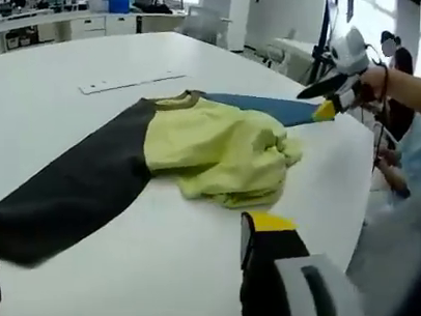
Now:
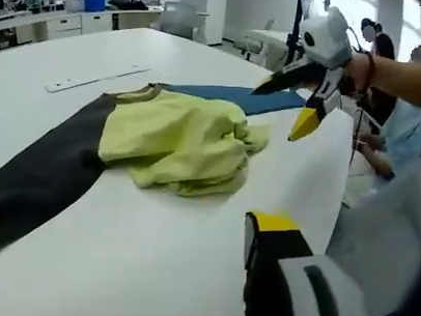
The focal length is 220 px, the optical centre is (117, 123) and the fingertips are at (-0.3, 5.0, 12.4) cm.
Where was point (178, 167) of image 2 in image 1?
[227, 179]
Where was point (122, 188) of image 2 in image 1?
[169, 198]
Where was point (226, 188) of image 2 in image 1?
[266, 200]
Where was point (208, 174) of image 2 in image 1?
[255, 186]
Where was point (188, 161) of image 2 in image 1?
[236, 173]
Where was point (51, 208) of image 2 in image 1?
[98, 217]
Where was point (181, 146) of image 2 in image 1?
[227, 157]
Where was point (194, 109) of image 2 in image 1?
[240, 121]
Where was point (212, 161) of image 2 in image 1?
[258, 173]
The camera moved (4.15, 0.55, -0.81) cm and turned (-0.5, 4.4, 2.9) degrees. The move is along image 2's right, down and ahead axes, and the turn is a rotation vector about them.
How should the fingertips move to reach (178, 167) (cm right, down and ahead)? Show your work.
Same point in image 1: (227, 179)
Lens distortion: too large to triangulate
Depth ~ 25.2 cm
Right of the camera ~ 7.4 cm
Down from the camera ~ 5.2 cm
From the fingertips = (right, down, depth) - fingertips = (7.4, 5.2, 25.2) - (-0.3, 5.0, 12.4) = (7.7, 0.2, 12.8) cm
Is that point where the fingertips would close? no
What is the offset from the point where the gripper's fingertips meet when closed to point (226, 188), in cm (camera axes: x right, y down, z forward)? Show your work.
Same point in image 1: (266, 200)
Lens distortion: too large to triangulate
Depth ~ 24.2 cm
Right of the camera ~ 13.7 cm
Down from the camera ~ 8.0 cm
From the fingertips = (right, down, depth) - fingertips = (13.7, 8.0, 24.2) - (-0.3, 5.0, 12.4) = (14.0, 3.0, 11.8) cm
Is that point where the fingertips would close? no
